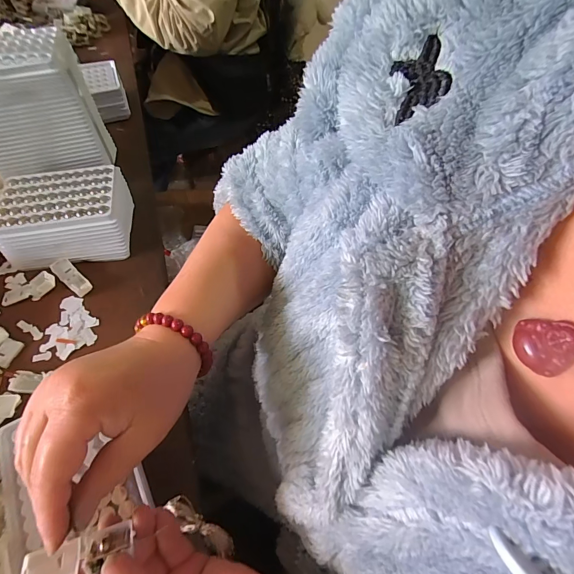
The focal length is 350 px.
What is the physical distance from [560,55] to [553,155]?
36 mm

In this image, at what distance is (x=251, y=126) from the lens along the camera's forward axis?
1.017 m

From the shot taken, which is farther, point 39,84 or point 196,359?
point 39,84

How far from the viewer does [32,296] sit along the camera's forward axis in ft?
1.209

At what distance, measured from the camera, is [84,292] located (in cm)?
37.4

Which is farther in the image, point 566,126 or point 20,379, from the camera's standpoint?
point 20,379

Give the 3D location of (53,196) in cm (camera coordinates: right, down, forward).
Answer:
(-26.2, -10.2, 36.8)

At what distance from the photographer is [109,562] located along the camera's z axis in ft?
0.625

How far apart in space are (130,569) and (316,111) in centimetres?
27.3

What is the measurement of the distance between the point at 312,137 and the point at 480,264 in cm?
11.4

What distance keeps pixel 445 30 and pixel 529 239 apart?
10.1cm

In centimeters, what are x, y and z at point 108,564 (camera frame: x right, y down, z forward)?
(-9.8, 15.0, 19.0)

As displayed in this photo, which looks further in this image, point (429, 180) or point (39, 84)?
point (39, 84)

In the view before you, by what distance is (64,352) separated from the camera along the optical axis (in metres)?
0.341

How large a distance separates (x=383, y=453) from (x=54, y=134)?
0.485m

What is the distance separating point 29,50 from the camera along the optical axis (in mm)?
345

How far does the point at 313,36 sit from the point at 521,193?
1.001 m

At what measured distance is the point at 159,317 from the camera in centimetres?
23.6

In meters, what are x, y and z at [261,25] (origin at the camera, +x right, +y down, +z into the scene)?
(-0.063, -0.618, 0.786)

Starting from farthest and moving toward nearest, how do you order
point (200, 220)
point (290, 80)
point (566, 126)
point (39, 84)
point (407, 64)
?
point (200, 220) → point (290, 80) → point (39, 84) → point (407, 64) → point (566, 126)

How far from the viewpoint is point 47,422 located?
6.87 inches

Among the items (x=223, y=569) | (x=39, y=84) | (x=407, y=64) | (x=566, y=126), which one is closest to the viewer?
(x=566, y=126)

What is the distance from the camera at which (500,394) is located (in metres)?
0.162
